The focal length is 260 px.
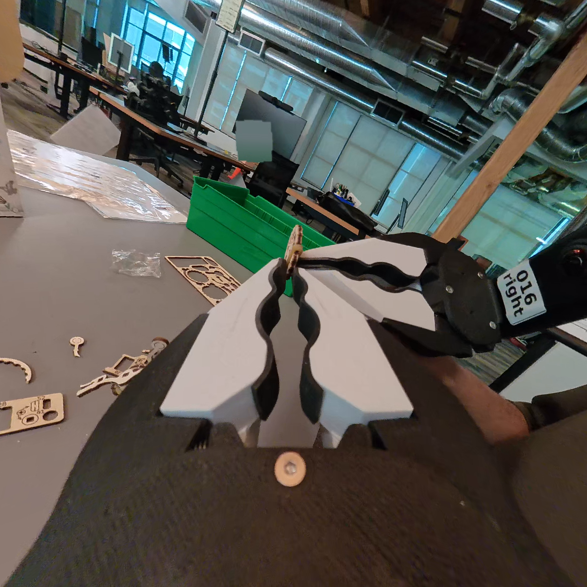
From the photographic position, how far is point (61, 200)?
1.283ft

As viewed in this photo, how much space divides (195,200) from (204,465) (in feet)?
1.749

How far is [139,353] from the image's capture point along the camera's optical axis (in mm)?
240

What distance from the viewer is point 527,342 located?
13.107 ft

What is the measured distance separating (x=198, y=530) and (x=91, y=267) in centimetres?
34.8

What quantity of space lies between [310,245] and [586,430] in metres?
0.538

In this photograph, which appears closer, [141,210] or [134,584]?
[134,584]

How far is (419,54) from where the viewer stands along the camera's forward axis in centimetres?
359.5

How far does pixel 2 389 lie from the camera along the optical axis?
0.170 metres

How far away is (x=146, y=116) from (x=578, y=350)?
9.126ft

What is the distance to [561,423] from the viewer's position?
0.759 feet

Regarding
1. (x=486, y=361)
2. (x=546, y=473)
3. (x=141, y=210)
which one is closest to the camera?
(x=546, y=473)

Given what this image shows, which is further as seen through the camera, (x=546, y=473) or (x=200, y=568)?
(x=546, y=473)

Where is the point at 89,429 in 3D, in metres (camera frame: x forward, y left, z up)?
(0.174, 0.135, -0.090)

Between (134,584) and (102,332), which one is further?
(102,332)

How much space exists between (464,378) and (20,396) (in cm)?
36.2

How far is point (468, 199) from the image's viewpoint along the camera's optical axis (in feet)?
7.671

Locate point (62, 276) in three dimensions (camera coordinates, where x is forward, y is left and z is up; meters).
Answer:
(0.272, 0.241, 0.019)

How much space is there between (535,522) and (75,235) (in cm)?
53.1

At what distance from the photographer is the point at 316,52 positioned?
4.576m

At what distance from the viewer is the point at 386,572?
0.039 m

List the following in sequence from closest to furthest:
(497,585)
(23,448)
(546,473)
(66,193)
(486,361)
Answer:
1. (497,585)
2. (23,448)
3. (546,473)
4. (66,193)
5. (486,361)

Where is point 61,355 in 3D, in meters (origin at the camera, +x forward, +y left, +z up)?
(0.205, 0.182, -0.048)
